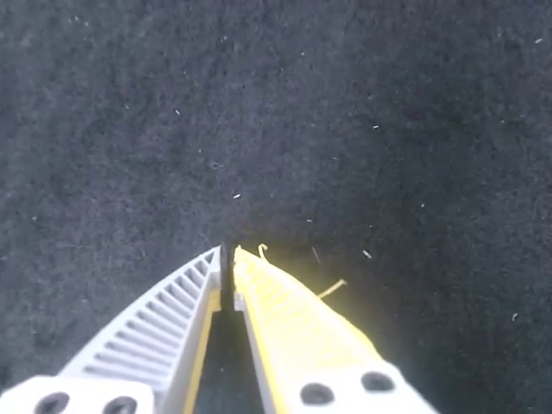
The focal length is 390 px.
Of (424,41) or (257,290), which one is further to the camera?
(424,41)

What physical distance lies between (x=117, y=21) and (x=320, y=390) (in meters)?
0.128

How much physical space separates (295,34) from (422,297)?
0.330 feet

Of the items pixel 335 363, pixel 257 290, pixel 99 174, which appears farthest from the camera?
pixel 99 174

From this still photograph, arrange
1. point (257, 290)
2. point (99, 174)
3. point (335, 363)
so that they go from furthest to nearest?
point (99, 174), point (257, 290), point (335, 363)

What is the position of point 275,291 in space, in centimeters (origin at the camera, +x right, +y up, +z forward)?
(0.3, -2.4, 10.4)

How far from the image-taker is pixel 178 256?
0.429 ft

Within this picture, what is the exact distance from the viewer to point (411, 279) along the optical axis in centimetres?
13.5

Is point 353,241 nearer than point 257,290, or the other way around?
point 257,290

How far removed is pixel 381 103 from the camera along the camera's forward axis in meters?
0.137

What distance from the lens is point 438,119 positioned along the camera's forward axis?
0.138m

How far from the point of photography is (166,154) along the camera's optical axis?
132 millimetres

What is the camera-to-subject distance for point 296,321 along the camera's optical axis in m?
0.094

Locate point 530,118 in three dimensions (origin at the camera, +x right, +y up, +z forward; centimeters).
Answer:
(9.4, 3.0, 14.0)

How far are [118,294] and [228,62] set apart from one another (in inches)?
3.39

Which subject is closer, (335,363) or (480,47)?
(335,363)

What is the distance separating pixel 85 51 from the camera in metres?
0.131

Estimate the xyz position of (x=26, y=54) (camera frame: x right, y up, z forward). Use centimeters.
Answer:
(-7.9, 4.9, 13.0)

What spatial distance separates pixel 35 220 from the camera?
12.8 cm

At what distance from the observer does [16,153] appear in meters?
0.128

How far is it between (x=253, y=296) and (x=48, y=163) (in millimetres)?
81

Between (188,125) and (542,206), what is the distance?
0.415 feet

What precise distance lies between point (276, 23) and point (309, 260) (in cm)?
8.2
